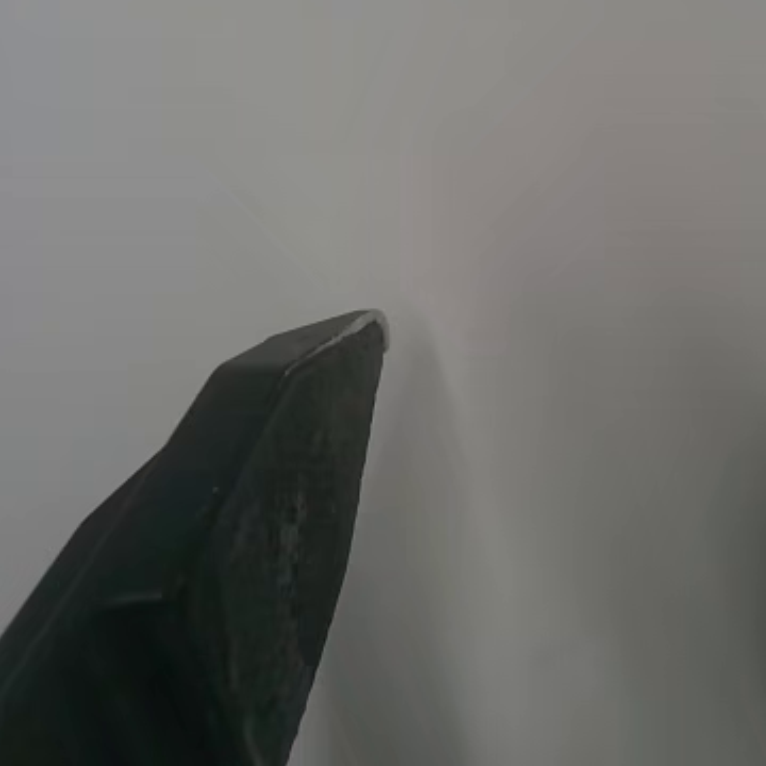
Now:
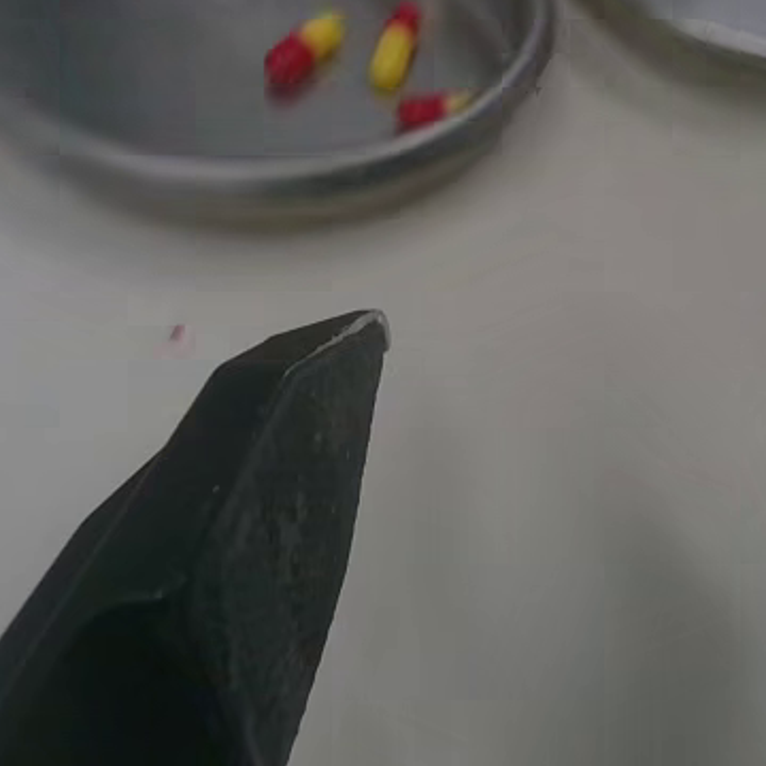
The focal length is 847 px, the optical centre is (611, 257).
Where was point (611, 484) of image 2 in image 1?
out of view
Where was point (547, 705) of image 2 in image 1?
out of view
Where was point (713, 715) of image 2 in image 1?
out of view
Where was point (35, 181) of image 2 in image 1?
out of view
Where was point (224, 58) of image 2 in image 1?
out of view
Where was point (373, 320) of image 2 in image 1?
on the gripper
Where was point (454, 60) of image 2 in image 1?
out of view
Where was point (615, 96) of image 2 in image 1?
out of view
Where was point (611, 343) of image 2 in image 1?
out of view
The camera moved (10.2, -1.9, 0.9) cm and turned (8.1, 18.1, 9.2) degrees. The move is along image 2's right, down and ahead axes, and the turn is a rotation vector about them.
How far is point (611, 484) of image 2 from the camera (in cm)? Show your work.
Same point in image 1: out of view, so can't triangulate
Depth by eye ≈ 14.7 cm
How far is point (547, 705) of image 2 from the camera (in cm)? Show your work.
Same point in image 1: out of view, so can't triangulate
Depth by eye ≈ 12.5 cm
